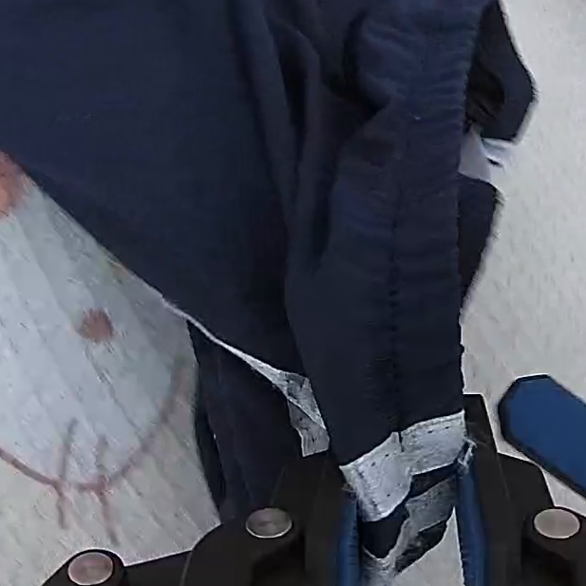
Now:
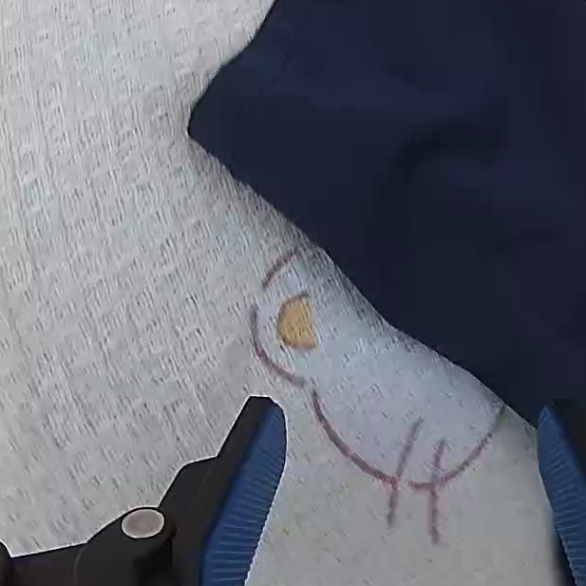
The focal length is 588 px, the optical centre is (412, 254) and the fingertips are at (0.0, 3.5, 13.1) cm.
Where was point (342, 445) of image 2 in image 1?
[3, 453]
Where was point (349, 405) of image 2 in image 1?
[5, 412]
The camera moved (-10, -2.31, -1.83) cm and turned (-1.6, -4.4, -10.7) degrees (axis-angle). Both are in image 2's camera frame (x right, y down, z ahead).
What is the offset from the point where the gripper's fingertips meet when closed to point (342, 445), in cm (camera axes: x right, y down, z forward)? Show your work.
Match in image 1: (3, 453)
Lens distortion: too large to triangulate
Estimated depth ≈ 16.6 cm
Right of the camera ≈ -2.1 cm
Down from the camera ≈ 5.6 cm
Offset = (right, down, depth) - fingertips = (-2.1, 5.6, 16.6) - (0.0, 3.5, 13.1) = (-2.1, 2.1, 3.5) cm
Between the fingers? no
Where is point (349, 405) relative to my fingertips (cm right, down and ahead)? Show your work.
Match in image 1: (5, 412)
Lens distortion: too large to triangulate
Estimated depth ≈ 17.0 cm
Right of the camera ≈ -1.9 cm
Down from the camera ≈ 4.5 cm
Offset = (right, down, depth) - fingertips = (-1.9, 4.5, 17.0) - (0.0, 3.5, 13.1) = (-1.9, 1.0, 3.9) cm
Between the fingers? no
